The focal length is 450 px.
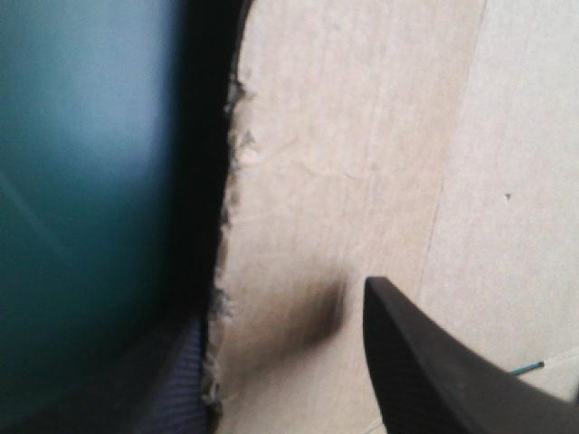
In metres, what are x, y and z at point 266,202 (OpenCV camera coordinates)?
(-0.005, 0.002, 0.108)

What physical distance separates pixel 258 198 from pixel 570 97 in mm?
161

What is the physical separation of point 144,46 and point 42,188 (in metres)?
0.04

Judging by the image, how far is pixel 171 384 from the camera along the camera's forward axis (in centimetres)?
7.7

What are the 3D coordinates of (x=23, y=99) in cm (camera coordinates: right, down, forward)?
(-4.9, -1.8, 8.5)

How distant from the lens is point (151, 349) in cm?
8.5

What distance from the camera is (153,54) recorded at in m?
0.10

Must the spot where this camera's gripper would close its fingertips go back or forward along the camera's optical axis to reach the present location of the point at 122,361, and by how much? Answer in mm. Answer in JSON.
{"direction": "back", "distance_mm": 39}

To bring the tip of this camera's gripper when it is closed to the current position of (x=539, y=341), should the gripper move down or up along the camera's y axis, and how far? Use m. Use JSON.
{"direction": "down", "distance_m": 0.046}

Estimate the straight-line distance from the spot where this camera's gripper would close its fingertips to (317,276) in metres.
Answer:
0.01

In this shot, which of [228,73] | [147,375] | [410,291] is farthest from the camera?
[410,291]

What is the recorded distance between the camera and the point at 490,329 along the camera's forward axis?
0.21 meters

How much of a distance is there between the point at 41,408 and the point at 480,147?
0.16m

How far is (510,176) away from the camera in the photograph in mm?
184

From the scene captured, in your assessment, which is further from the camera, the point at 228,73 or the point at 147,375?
the point at 228,73

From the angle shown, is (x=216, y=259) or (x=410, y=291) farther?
(x=410, y=291)

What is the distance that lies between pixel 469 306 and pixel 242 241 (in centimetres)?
12.9

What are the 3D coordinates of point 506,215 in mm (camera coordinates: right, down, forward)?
(93, 9, 190)

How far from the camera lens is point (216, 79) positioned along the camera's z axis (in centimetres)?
10.4

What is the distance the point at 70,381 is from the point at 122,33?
0.08 meters

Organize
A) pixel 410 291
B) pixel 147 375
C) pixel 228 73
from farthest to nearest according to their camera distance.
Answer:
pixel 410 291, pixel 228 73, pixel 147 375

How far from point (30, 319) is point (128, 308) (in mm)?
20

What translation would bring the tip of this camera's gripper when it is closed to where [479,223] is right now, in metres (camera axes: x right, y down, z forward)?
(0.076, -0.020, 0.061)

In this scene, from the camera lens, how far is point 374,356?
107 millimetres

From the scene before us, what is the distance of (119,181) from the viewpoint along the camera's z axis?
0.321 feet

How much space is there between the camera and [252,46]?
98mm
